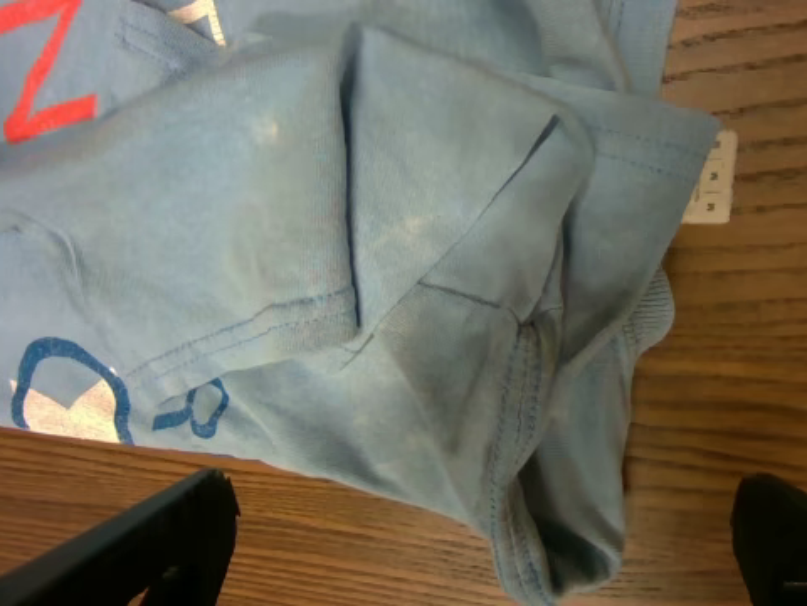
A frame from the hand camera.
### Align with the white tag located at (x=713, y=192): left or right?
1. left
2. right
2

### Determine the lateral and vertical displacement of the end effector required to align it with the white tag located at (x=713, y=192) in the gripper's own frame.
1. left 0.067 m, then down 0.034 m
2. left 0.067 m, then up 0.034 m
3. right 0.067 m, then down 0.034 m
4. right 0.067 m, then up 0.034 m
4

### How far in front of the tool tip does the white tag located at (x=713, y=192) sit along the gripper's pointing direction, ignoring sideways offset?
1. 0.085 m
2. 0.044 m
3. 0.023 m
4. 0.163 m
1

